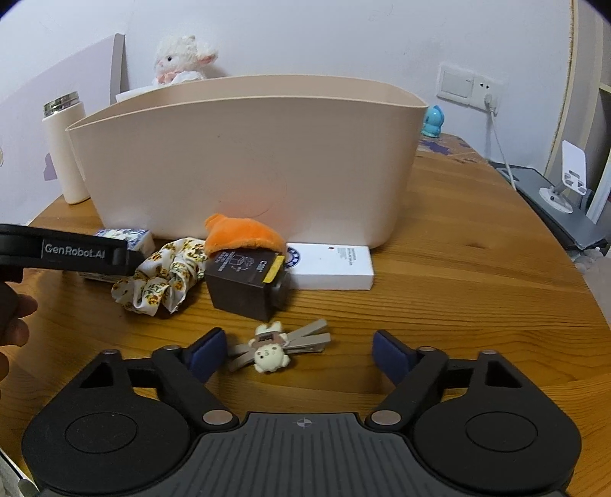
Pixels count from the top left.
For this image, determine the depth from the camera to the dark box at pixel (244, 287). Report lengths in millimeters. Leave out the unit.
148
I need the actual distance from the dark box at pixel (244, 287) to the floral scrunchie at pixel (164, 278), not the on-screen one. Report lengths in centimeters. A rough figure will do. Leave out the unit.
6
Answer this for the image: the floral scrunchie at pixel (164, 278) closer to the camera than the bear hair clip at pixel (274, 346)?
no
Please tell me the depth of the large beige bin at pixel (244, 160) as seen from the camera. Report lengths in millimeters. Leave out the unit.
153
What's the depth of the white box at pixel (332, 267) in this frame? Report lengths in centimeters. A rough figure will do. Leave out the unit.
18
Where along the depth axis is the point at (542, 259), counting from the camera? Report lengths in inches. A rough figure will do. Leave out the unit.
9
